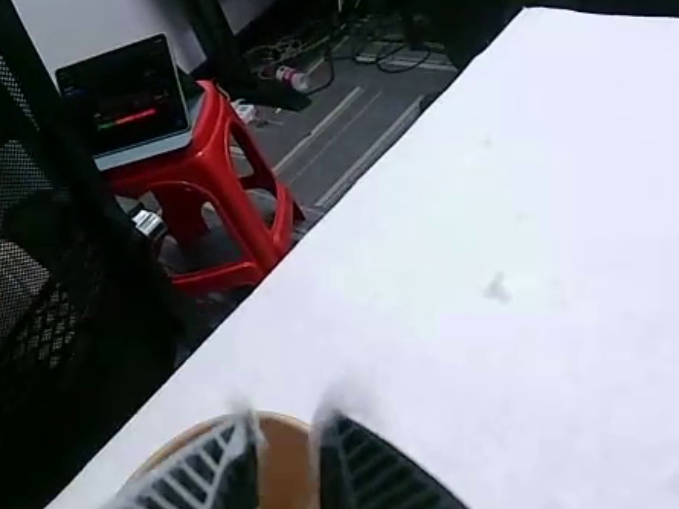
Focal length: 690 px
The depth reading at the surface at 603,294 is 36.1 cm.
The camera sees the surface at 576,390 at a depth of 33.3 cm.
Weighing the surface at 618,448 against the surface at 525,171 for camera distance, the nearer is the surface at 618,448.
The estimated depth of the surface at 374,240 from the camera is 42.1 cm.
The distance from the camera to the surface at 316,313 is 39.8 cm.
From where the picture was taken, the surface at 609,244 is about 38.0 cm away.
